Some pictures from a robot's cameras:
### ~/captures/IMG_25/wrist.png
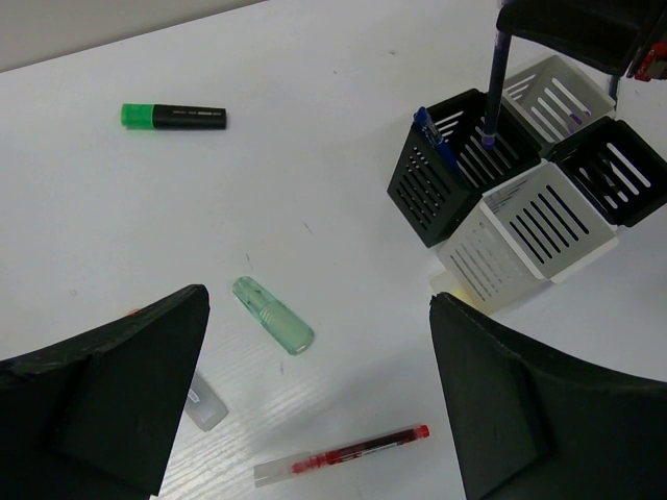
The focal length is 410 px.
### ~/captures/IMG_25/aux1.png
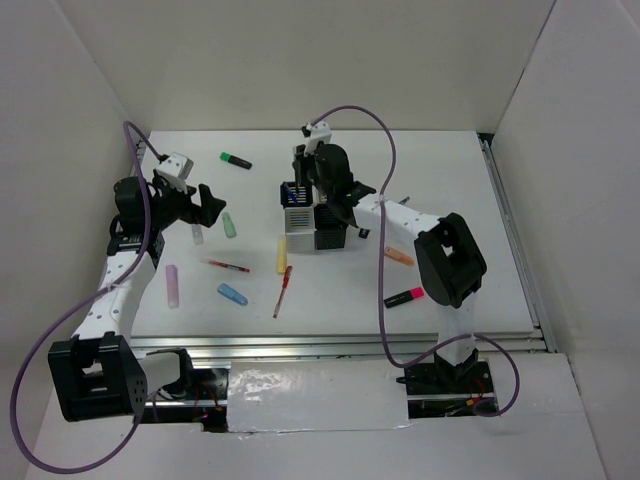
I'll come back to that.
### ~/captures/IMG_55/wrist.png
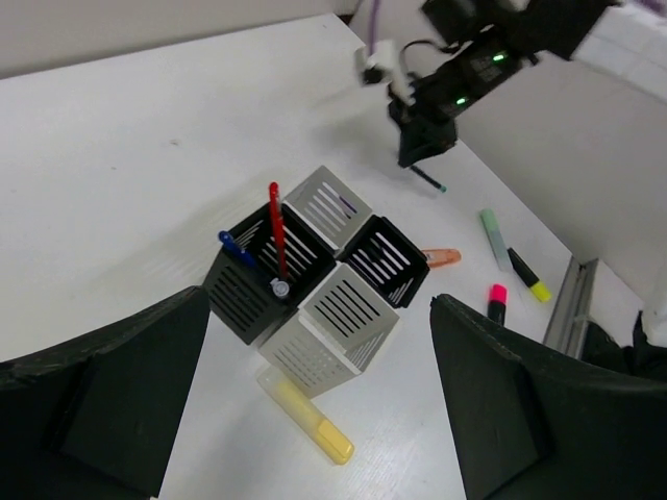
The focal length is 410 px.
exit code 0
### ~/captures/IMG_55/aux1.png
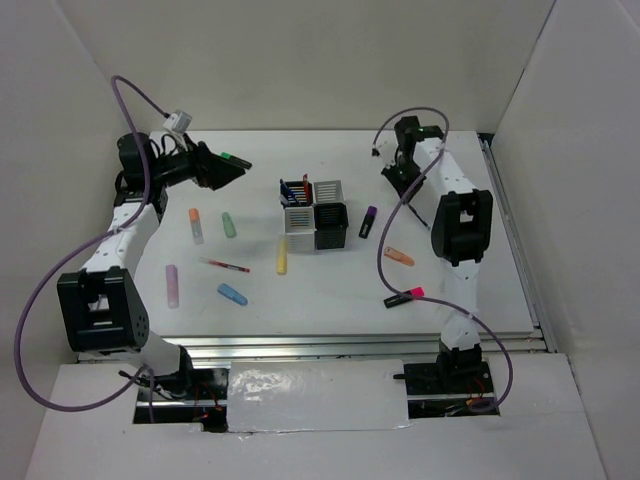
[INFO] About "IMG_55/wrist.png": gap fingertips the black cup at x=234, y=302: 9.6 inches.
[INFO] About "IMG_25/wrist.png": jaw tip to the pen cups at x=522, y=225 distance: 11.9 inches.
